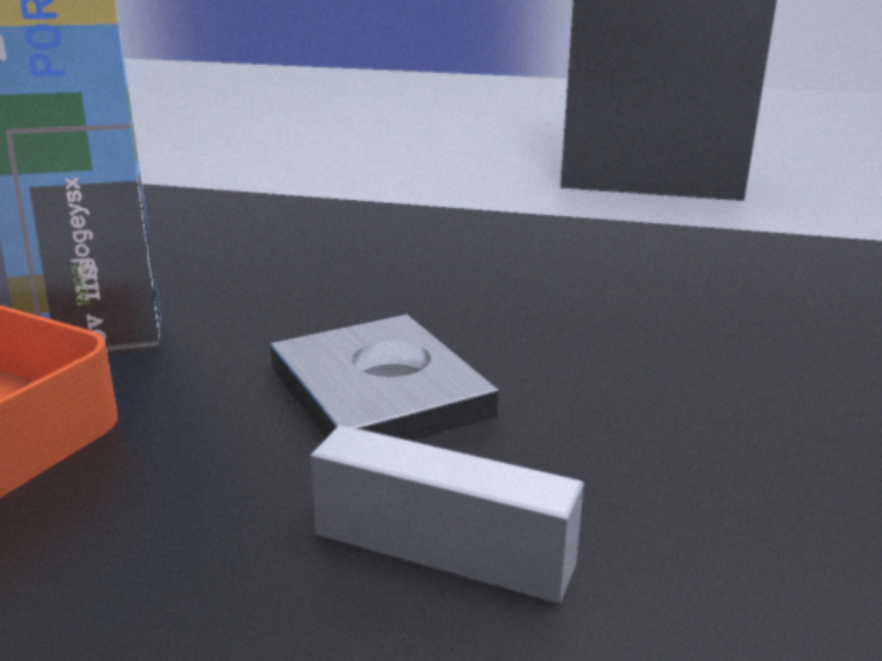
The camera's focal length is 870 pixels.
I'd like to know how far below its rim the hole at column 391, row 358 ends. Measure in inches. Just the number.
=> 0.4
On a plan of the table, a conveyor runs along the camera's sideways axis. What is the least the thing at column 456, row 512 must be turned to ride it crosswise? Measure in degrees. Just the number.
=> 68
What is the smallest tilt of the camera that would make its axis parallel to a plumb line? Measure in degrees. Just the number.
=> 65
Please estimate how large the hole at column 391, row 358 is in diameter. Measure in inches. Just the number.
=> 1.2
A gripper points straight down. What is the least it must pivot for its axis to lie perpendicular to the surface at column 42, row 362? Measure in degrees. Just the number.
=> 90
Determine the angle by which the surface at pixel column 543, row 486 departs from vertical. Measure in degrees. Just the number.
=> 90
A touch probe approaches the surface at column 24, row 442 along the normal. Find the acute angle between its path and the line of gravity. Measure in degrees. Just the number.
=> 90
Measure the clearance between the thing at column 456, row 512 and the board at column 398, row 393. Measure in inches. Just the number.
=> 1.0
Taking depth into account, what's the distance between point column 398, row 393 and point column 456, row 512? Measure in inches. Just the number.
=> 3.3
